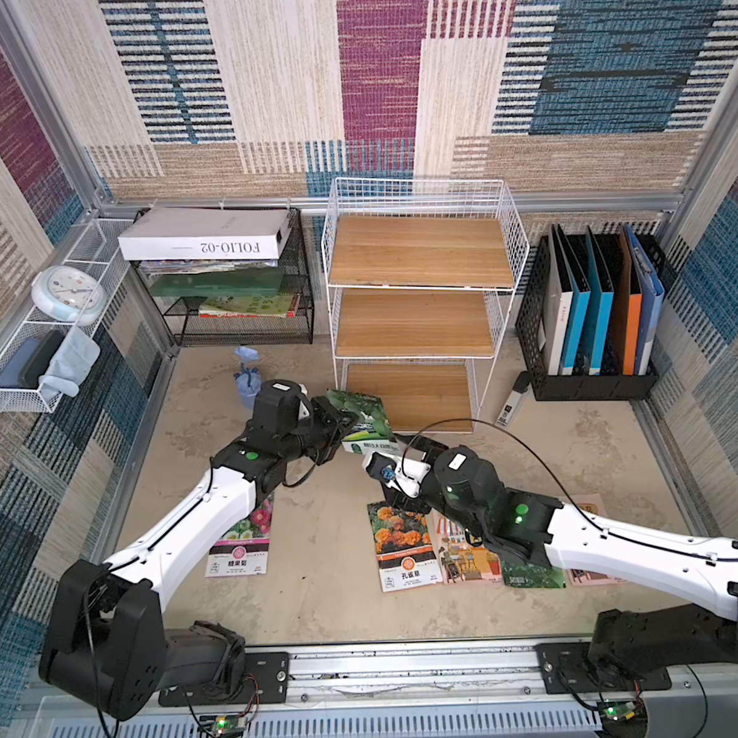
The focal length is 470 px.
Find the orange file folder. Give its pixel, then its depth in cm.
(631, 345), 98.9 cm
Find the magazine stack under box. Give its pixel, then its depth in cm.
(149, 269), 79.7 cm
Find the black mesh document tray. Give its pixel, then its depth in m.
(190, 329), 1.222 m
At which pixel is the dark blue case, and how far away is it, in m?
(23, 369), 0.652 m
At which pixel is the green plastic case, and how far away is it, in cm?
(269, 283), 101.5 cm
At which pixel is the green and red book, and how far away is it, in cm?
(285, 307), 102.9 cm
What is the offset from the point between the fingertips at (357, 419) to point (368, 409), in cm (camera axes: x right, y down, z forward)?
1.9, -1.6, 2.6
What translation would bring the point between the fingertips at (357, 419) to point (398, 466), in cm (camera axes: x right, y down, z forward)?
6.2, 4.6, -20.5
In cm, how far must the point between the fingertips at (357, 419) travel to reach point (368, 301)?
27.5
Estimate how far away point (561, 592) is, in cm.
83.5
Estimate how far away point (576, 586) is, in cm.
83.9
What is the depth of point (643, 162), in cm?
92.1
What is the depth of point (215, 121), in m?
0.84
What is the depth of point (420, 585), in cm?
84.0
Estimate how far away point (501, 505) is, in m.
0.59
